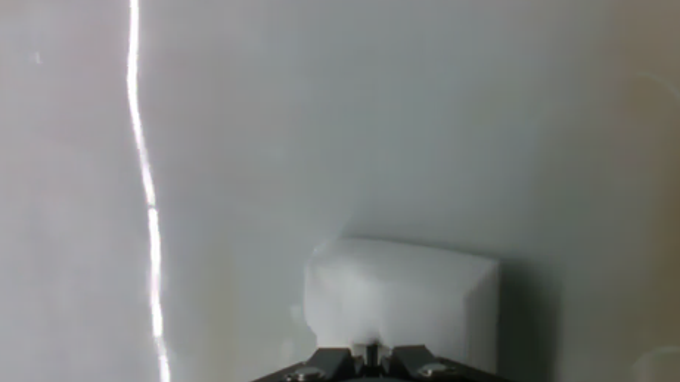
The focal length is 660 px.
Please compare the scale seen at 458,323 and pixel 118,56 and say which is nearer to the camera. not visible
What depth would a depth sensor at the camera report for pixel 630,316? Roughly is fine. ~23 centimetres
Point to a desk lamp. desk lamp not found
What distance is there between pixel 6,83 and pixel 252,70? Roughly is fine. ~12 centimetres
